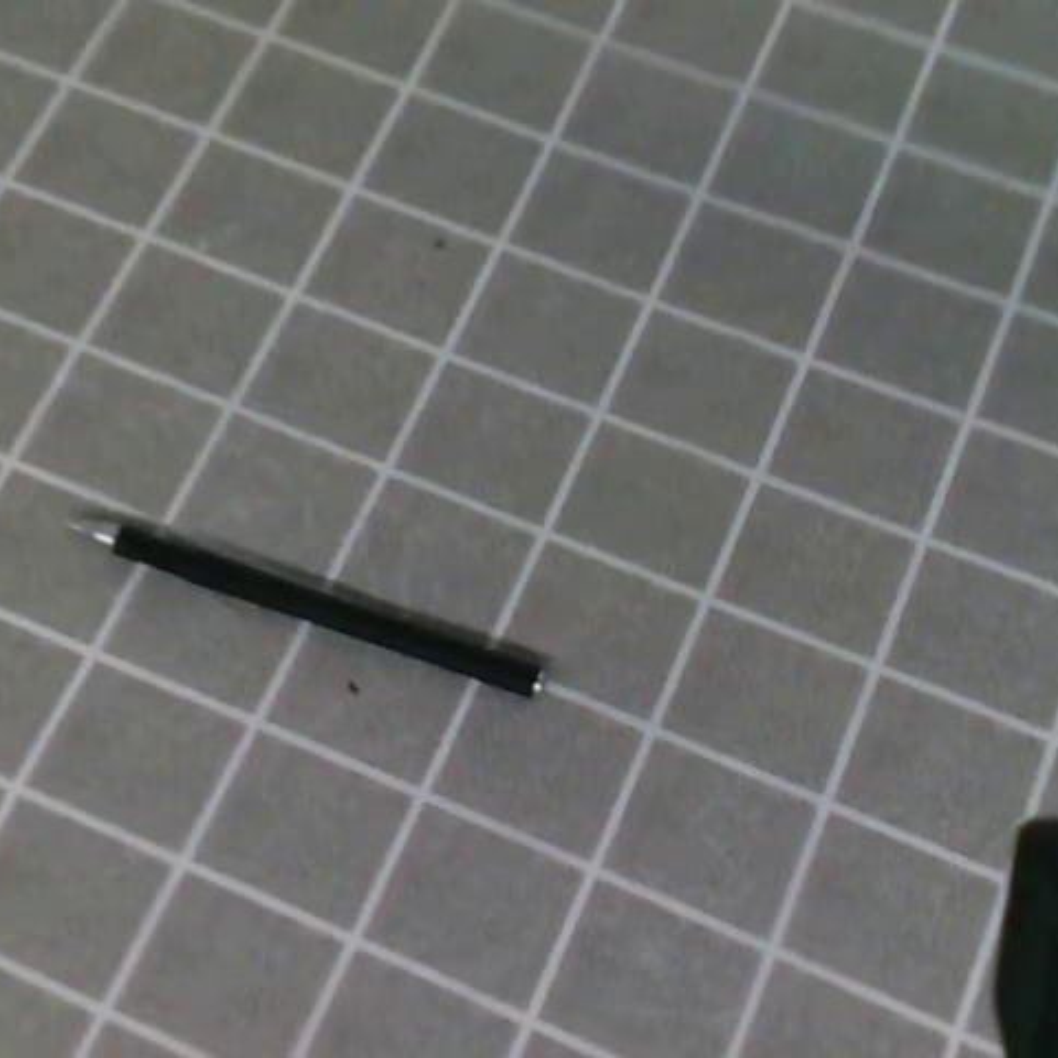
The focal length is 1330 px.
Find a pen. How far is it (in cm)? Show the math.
Location: (318, 602)
Edge pixels: (73, 516), (546, 678)
Apparent size = √((546 − 73)² + (678 − 516)²) = 500 px
Real size ≈ 14.0 cm
Distance from the camera = focal length × real size / apparent size = 1330 × 14.0 / 500 = 37.2 cm
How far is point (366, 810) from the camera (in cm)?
35.0
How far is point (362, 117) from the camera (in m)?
0.443
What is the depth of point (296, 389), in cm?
39.9
